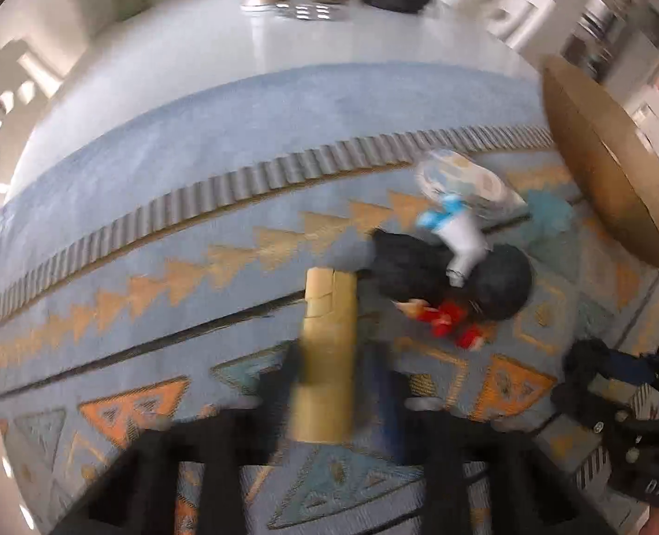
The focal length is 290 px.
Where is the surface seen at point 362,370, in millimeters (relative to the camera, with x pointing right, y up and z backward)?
(15, -47, -123)

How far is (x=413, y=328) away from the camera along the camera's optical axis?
13.1 cm

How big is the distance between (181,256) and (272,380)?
0.09 meters

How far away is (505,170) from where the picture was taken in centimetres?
17.6

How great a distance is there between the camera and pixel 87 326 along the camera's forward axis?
116 millimetres

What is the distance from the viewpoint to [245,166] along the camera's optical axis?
0.16 meters

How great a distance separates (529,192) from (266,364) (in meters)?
0.21

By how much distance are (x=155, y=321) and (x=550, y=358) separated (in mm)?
223

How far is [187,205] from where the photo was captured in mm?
146

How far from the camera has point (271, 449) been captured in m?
0.07

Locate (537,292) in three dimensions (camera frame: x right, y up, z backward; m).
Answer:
(0.129, -0.014, -0.143)

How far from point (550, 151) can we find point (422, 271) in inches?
8.87

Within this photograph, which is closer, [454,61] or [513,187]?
[513,187]

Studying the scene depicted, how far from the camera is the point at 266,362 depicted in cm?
12.1

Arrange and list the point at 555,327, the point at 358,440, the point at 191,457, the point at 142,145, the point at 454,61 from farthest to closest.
the point at 454,61 > the point at 142,145 > the point at 555,327 > the point at 358,440 > the point at 191,457

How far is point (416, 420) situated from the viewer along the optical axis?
0.237 ft

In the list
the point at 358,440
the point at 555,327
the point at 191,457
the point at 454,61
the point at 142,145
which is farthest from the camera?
the point at 454,61

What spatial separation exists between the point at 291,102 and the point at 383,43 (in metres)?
0.16

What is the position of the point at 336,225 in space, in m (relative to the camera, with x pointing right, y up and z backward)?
(0.004, 0.022, -0.147)

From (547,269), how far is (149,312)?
0.24 m

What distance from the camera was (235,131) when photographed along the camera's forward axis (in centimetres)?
16.7

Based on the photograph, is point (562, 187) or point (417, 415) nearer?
point (417, 415)
